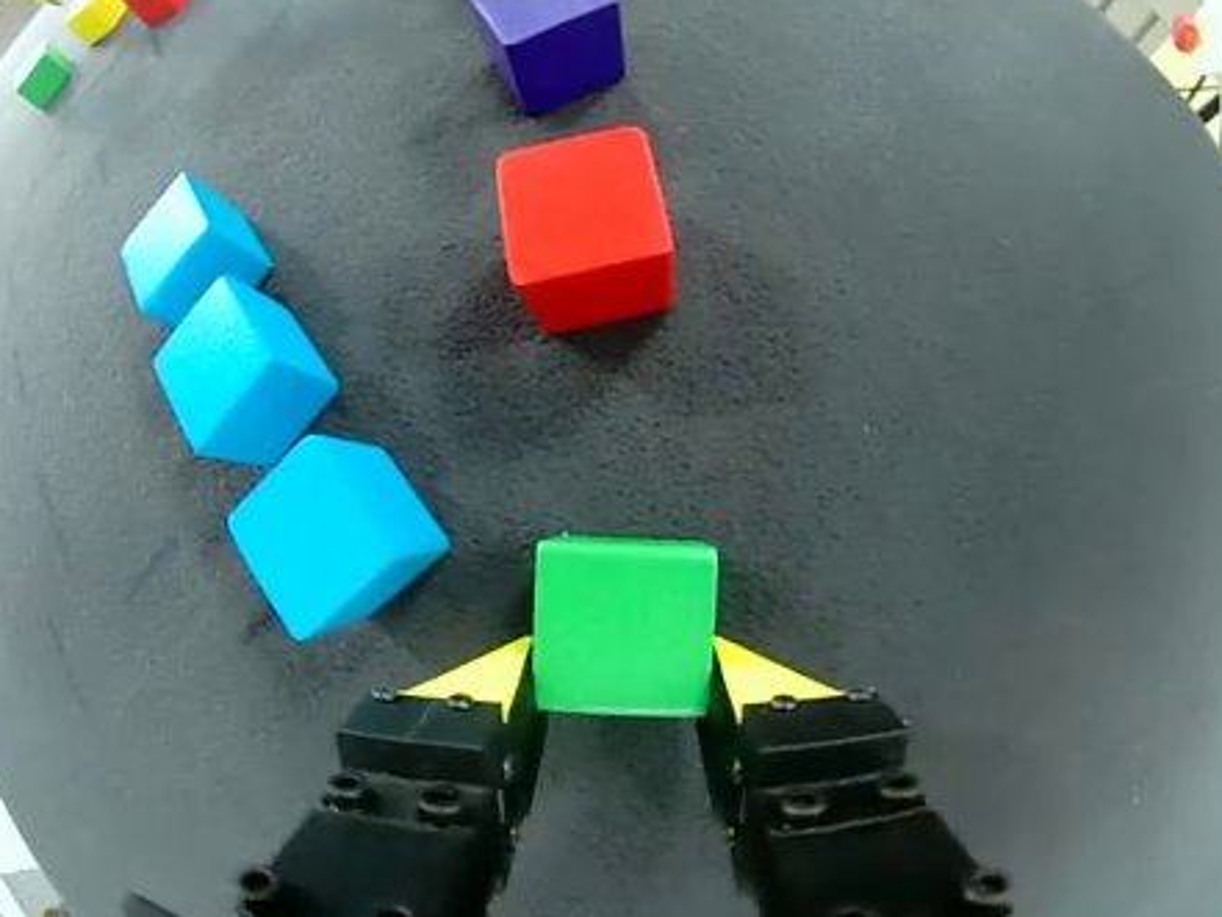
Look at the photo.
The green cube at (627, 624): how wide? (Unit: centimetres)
Approx. 3.0cm.
